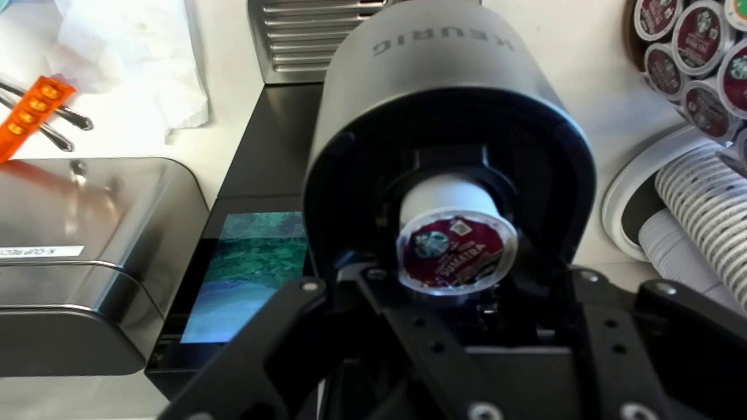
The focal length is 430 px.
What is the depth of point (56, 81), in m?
0.430
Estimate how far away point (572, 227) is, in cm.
18.0
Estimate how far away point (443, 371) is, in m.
0.080
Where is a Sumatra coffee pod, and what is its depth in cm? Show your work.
Position in the image: (457, 242)
Opposite edges: (456, 175), (456, 294)
Apparent size = 294 − 175 = 119 px
Physical size ≈ 4.5 cm
Depth = focal length × physical size ÷ apparent size = 430 × 4.5 ÷ 119 = 16.3 cm
